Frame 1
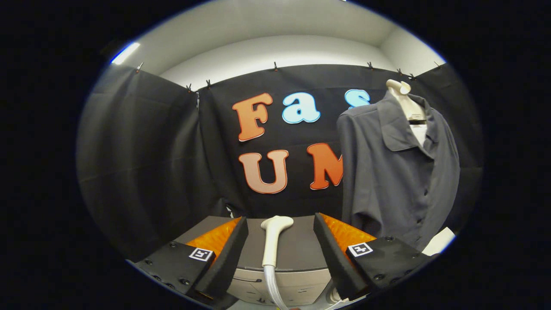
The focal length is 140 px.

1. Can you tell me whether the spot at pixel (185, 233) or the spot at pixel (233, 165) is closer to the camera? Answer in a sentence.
Of the spot at pixel (185, 233) and the spot at pixel (233, 165), the lower depth value goes to the spot at pixel (185, 233).
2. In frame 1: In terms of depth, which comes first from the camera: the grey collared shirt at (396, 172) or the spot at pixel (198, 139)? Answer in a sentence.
Comparing the grey collared shirt at (396, 172) with the spot at pixel (198, 139), the nearer to the camera is the grey collared shirt at (396, 172).
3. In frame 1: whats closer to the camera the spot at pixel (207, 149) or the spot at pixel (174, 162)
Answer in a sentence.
For the spot at pixel (207, 149) versus the spot at pixel (174, 162), closer to the camera is the spot at pixel (174, 162).
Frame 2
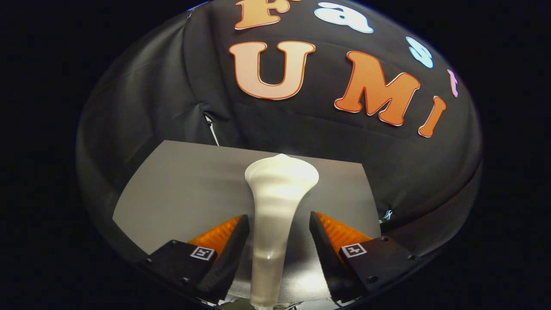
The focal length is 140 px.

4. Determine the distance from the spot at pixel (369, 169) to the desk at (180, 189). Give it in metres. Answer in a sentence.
Between the spot at pixel (369, 169) and the desk at (180, 189), the distance is 0.877 meters.
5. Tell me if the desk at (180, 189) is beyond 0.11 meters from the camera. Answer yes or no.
Yes
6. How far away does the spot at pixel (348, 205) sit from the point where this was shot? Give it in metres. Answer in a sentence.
Looking through the camera, the spot at pixel (348, 205) is about 0.208 meters away.
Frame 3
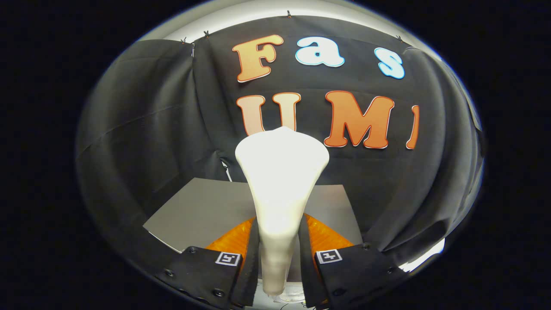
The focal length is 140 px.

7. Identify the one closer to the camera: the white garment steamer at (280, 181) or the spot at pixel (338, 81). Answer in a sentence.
Between the white garment steamer at (280, 181) and the spot at pixel (338, 81), the one closer to the camera is the white garment steamer at (280, 181).
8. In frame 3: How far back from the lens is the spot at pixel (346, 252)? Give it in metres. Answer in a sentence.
From the lens, the spot at pixel (346, 252) is about 0.060 meters away.
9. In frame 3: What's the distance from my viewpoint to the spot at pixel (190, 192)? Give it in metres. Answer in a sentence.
Along the camera's viewing axis, the spot at pixel (190, 192) is 0.369 meters out.
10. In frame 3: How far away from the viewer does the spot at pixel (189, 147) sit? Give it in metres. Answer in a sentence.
The range from the camera to the spot at pixel (189, 147) is 0.752 meters.
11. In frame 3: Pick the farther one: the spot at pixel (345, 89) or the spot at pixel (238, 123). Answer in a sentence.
Ranking the spot at pixel (345, 89) and the spot at pixel (238, 123) by depth, the farther comes out as the spot at pixel (238, 123).
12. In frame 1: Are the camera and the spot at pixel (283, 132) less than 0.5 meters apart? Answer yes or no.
No
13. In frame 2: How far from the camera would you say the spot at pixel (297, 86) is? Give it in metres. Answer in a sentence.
In camera coordinates, the spot at pixel (297, 86) has a depth of 0.506 meters.
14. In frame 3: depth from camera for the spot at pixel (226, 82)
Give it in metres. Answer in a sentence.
From the lens, the spot at pixel (226, 82) is about 0.708 meters away.
